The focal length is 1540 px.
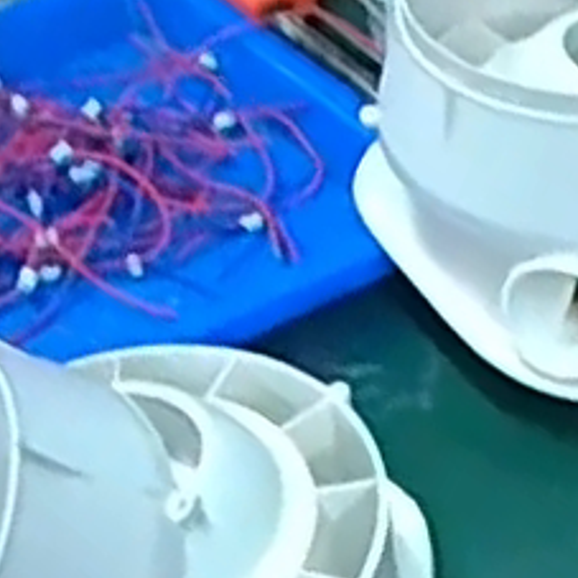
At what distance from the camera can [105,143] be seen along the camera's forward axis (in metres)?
0.564

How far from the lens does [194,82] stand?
0.594 metres

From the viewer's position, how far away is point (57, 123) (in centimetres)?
57.9

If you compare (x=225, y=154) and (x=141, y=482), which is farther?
(x=225, y=154)

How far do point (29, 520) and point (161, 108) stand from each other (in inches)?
11.45

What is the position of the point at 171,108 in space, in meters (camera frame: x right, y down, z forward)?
(-0.044, -0.068, 0.582)

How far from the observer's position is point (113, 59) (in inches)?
24.31

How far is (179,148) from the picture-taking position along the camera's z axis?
1.861 feet

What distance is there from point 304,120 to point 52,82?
0.335 feet

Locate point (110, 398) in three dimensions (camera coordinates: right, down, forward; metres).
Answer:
(-0.042, 0.026, 0.374)

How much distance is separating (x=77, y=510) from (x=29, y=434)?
0.019 meters

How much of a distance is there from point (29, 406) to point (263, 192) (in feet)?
0.743

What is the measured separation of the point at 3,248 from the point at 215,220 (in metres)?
0.073

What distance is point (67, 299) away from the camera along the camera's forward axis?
525 mm

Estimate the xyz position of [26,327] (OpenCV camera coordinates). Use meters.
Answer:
(-0.086, 0.012, 0.517)

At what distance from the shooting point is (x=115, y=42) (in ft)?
2.060

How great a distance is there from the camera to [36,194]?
551mm

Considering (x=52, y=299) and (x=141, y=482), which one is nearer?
(x=141, y=482)

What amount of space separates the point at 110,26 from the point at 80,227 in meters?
0.137

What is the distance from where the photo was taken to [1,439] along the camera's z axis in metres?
0.318
